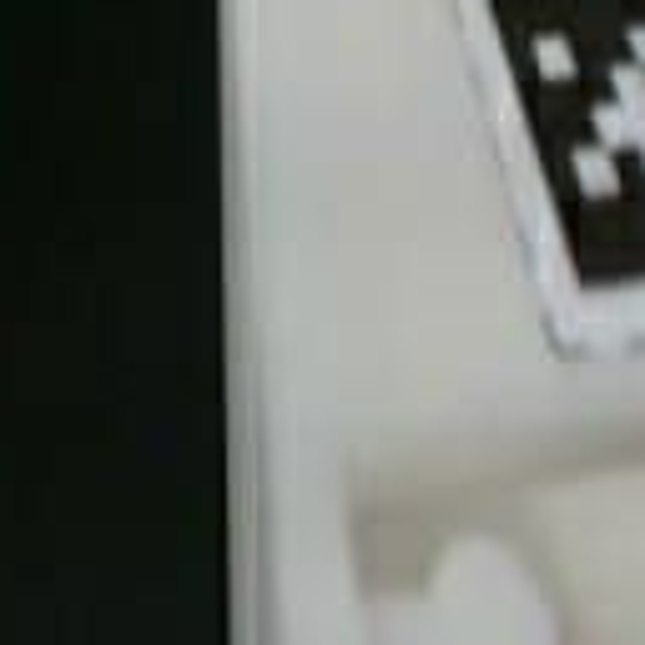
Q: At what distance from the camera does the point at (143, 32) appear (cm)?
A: 30 centimetres or so.
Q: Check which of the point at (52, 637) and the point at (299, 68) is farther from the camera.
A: the point at (52, 637)
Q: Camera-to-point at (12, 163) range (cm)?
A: Close to 26 centimetres.
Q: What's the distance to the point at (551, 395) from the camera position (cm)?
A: 5 centimetres from the camera.
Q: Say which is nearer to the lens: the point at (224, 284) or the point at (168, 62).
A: The point at (224, 284), I think.
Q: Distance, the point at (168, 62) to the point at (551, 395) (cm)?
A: It's about 26 centimetres.
